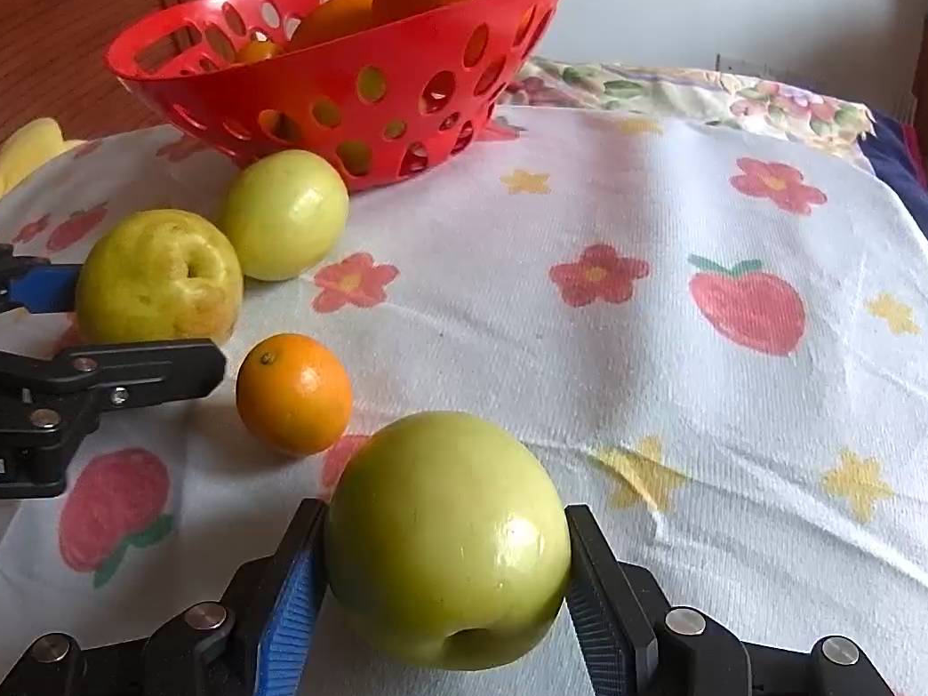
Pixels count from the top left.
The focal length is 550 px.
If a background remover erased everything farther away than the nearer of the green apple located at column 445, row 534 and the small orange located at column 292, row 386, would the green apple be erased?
No.

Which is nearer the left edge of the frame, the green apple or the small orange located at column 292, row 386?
The small orange.

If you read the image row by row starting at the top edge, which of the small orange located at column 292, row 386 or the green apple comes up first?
The small orange.

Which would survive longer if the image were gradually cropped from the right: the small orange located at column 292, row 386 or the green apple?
The small orange.

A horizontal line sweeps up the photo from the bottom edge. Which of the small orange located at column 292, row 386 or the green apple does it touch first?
The green apple.

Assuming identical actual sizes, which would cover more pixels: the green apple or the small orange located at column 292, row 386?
The green apple.

